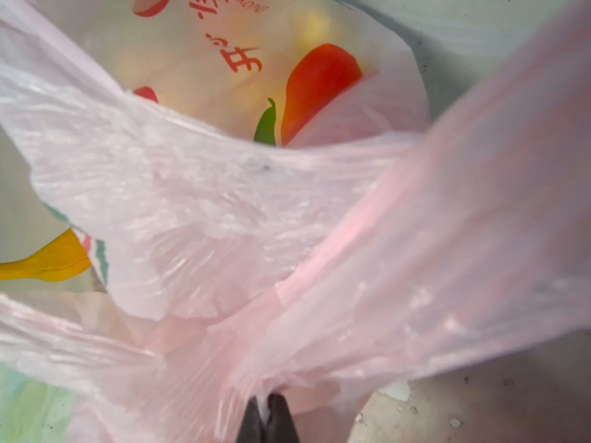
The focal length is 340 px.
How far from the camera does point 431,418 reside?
167 mm

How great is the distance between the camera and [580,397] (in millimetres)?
156

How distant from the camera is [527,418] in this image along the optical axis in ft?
0.519

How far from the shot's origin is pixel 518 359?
16.4cm

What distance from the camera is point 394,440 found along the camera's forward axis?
0.169 meters

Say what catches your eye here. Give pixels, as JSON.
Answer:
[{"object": "yellow banana", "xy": [33, 266]}]

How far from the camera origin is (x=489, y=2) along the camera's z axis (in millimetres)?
203

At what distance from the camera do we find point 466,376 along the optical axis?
0.167 metres

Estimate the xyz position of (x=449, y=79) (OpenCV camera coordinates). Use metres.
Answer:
(0.085, -0.075, 0.199)

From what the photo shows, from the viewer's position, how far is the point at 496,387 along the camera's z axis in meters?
0.163

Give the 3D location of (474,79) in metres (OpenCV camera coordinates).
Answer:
(0.096, -0.073, 0.196)
